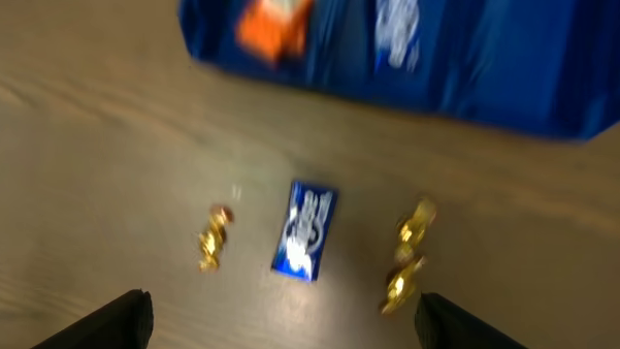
[request] To keep the part of the blue tray at pixel (496, 93) in the shot while discarding one half, left or right, which half goes?
[reply] left
[request] In a 1x2 grid whose cells are indexed by increasing x, which cell contains the blue tray at pixel (496, 93), column 0 or column 1?
[reply] column 1
